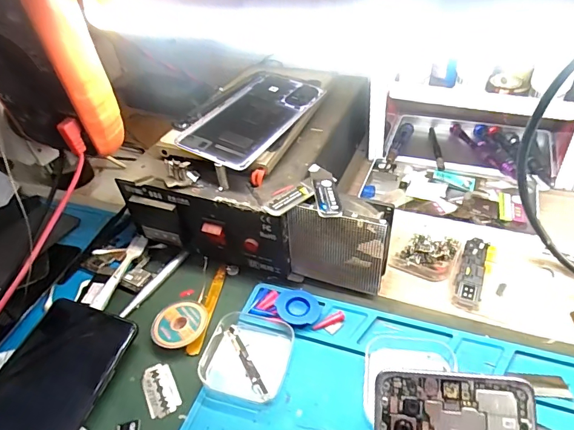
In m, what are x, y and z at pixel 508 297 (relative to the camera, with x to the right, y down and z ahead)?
(0.187, 0.069, 0.346)

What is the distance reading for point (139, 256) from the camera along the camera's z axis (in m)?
0.405

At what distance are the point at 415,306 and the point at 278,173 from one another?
0.535 ft

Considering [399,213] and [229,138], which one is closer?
[229,138]

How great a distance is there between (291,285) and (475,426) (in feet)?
0.667

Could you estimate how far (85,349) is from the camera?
32.2 cm

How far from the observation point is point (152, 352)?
1.106 feet

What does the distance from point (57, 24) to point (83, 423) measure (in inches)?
10.26

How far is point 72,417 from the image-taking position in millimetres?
290

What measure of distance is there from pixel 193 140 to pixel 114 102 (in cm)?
6.9

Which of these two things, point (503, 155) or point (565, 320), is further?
point (503, 155)

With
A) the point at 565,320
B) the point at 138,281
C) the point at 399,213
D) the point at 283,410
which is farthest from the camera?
the point at 399,213

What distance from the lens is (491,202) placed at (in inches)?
16.77

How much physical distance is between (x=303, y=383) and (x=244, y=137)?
203mm

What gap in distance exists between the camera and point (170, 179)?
356 mm

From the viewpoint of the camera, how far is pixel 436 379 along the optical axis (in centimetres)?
20.2

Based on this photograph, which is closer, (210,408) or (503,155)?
(210,408)

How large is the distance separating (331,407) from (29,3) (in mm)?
310

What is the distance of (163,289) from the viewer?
0.388 metres

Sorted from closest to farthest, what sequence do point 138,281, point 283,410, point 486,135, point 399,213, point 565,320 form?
point 283,410 < point 565,320 < point 138,281 < point 399,213 < point 486,135

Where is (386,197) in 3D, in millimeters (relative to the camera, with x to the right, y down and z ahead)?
(108, -19, 450)

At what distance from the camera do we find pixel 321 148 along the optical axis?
0.384m

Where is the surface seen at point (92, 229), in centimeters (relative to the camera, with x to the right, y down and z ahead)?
(-20.5, 1.5, 44.6)
